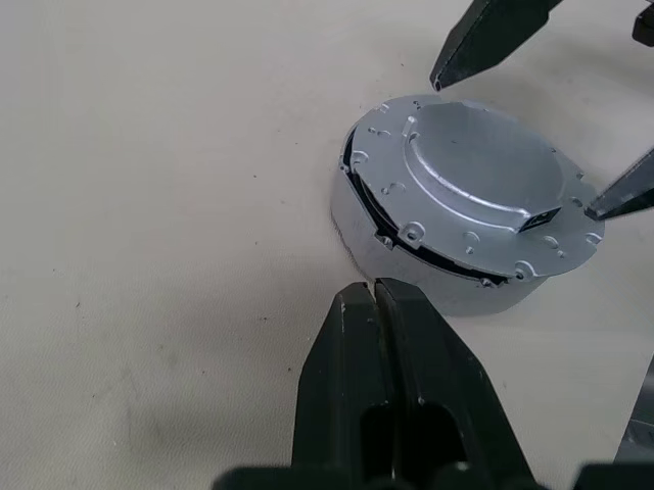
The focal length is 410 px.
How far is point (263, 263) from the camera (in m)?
0.15
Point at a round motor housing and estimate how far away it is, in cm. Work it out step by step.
Location: (408, 261)
Opposite edges: (341, 150), (580, 265)
Apparent span = √((580 - 341)² + (265 - 150)²) = 265 px
True span ≈ 8.7 cm
Distance from the camera = focal length · true span / apparent span = 410 · 8.7 / 265 = 13.5 cm
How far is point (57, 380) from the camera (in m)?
0.11
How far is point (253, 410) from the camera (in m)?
0.12
